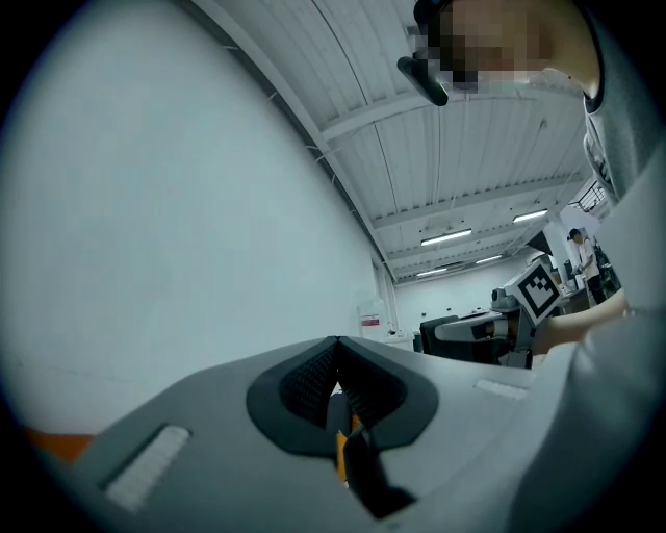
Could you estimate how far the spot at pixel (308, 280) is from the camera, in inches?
Looks like 35.7in.

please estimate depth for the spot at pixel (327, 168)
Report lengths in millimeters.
I'd say 1623mm.

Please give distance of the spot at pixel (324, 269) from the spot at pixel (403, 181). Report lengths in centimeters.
It's about 174.2cm.

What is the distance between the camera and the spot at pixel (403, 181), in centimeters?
191.4cm, roughly.

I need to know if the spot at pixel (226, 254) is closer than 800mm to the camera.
yes

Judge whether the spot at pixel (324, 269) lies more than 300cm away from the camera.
no

